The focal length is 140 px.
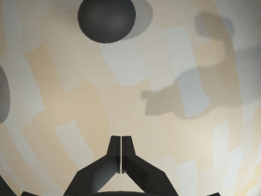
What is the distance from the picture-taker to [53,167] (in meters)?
0.214

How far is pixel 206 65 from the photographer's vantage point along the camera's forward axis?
0.187 metres

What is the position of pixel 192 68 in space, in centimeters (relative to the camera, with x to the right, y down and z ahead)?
(9.0, -4.3, 18.7)

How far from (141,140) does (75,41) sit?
0.579 ft

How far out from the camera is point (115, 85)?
18.8 centimetres

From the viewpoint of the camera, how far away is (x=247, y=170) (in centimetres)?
24.6

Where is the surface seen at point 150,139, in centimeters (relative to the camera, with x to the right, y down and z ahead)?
(3.1, 6.4, 20.7)

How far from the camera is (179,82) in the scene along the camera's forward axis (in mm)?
191

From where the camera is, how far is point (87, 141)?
0.668 ft

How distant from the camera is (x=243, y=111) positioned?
20.6cm

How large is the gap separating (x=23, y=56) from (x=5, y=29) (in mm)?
81

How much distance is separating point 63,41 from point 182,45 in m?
0.170

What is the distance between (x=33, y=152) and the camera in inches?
8.11

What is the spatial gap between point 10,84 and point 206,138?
360 millimetres

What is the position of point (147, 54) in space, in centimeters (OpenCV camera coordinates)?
(2.3, -5.8, 18.1)

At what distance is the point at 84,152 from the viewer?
0.681 feet

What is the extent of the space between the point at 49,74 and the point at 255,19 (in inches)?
15.73
